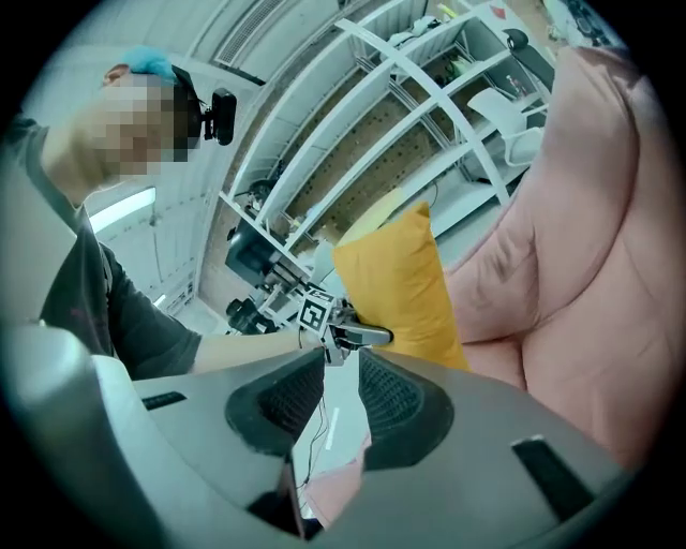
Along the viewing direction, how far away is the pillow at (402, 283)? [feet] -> 0.7
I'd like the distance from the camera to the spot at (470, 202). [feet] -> 3.6
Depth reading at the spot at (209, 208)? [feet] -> 6.9
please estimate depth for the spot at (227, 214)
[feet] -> 7.5
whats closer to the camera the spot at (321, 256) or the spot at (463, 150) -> spot at (463, 150)
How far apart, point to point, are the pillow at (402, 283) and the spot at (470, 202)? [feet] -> 4.8
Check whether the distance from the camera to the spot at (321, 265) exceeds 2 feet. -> Yes
